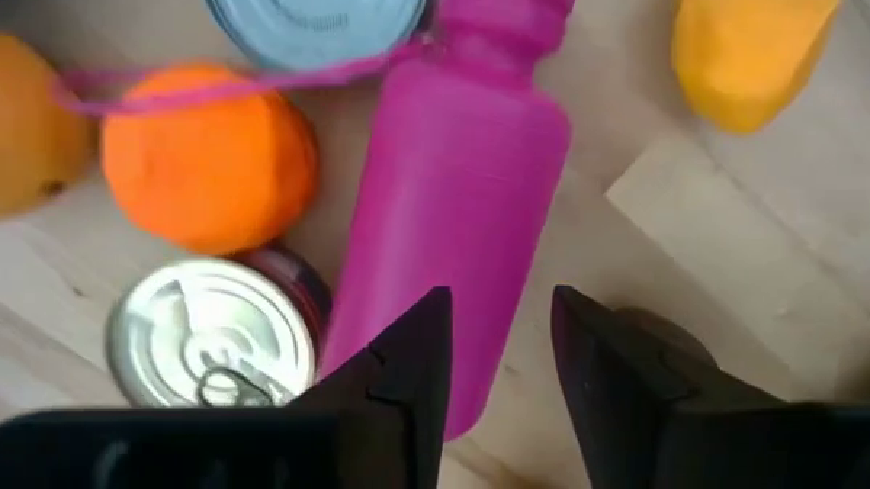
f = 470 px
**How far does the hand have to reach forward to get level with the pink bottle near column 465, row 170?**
approx. 0.053 m

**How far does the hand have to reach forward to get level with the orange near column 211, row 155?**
approx. 0.064 m

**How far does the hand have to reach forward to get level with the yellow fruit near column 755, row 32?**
approx. 0.081 m

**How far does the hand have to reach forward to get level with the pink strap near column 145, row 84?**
approx. 0.072 m

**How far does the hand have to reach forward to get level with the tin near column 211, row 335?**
approx. 0.070 m

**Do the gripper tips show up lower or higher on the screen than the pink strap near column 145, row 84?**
lower

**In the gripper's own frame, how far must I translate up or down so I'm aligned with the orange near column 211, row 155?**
up: 0.021 m

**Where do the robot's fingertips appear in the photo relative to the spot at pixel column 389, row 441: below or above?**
above

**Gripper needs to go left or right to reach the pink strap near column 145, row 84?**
left

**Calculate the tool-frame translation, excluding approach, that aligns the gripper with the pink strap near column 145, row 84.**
left: 0.120 m / up: 0.044 m

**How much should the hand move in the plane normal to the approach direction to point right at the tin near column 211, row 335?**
left: 0.114 m / down: 0.056 m

